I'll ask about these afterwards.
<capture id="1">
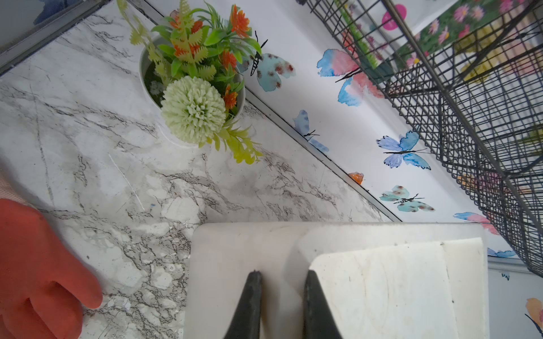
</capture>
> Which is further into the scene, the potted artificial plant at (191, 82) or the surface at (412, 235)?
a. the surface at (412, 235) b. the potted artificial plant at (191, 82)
b
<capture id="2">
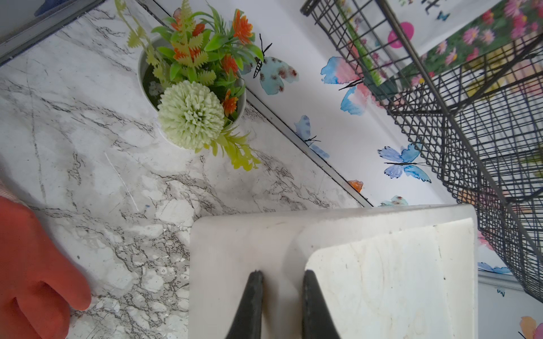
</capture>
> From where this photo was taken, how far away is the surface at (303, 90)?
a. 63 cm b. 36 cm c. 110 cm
b
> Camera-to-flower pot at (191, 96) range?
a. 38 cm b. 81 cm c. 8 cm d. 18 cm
d
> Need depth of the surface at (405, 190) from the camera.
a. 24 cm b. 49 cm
b
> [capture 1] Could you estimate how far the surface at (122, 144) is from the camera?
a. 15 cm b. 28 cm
b
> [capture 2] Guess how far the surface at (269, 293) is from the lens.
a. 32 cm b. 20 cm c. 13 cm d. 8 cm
d
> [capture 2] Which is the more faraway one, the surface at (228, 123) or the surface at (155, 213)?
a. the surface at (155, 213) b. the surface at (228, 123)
a
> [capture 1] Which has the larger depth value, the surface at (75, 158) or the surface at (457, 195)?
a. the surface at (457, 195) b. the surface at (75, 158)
a
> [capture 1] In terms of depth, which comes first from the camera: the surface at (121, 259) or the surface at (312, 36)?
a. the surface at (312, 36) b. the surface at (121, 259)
b
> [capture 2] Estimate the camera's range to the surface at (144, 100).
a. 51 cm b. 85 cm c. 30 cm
c
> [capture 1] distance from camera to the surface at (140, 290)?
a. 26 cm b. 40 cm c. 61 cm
a
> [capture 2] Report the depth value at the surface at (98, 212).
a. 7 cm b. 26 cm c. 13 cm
b
